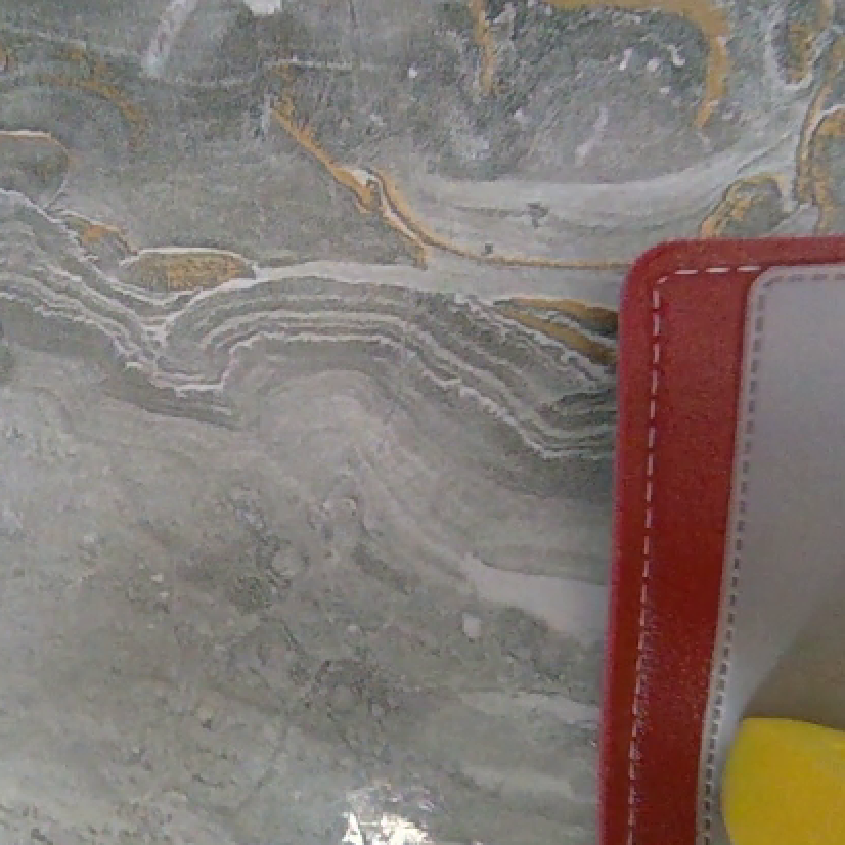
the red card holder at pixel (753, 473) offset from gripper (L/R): right 4.7 cm
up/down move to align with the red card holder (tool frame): up 3.3 cm
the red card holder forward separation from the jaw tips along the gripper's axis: 1.0 cm
